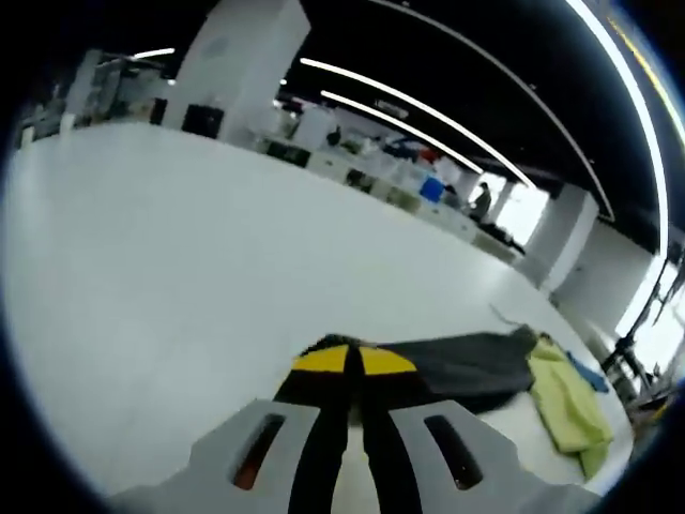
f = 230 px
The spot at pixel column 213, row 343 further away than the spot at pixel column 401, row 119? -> no
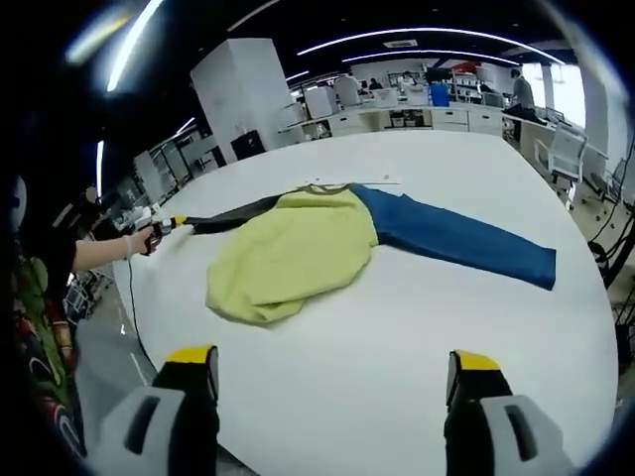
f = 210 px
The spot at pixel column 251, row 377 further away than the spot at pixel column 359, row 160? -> no
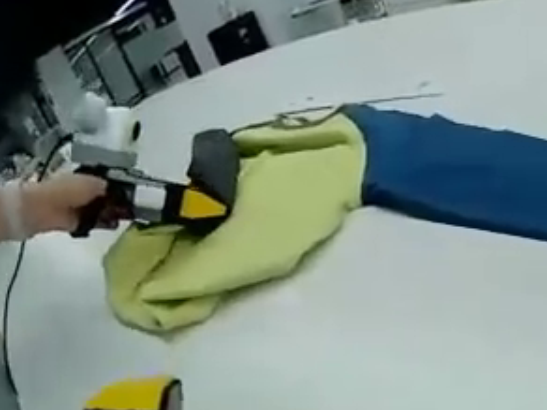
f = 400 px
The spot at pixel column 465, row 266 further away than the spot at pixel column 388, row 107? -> no
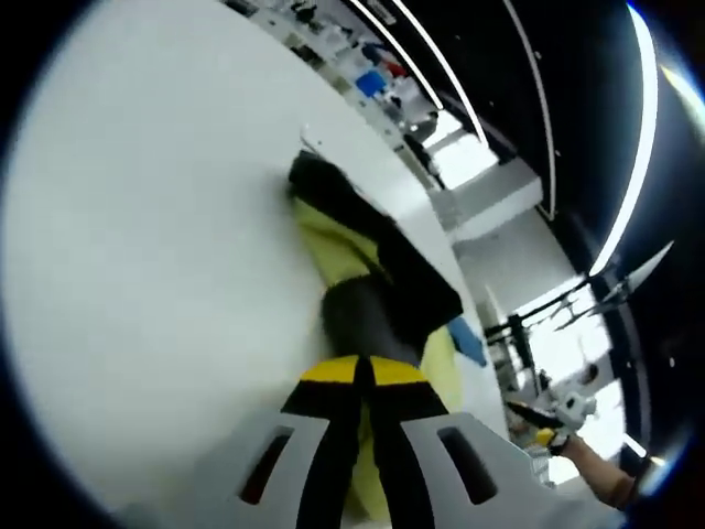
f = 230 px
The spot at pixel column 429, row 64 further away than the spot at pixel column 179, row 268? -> yes
